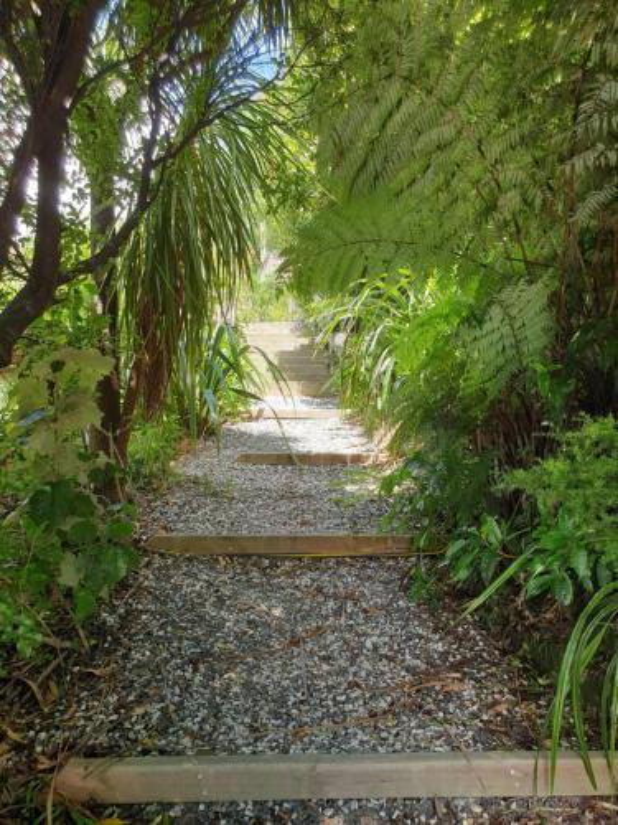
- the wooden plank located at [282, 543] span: 1.27 metres.
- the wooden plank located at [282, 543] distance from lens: 3.04 metres.
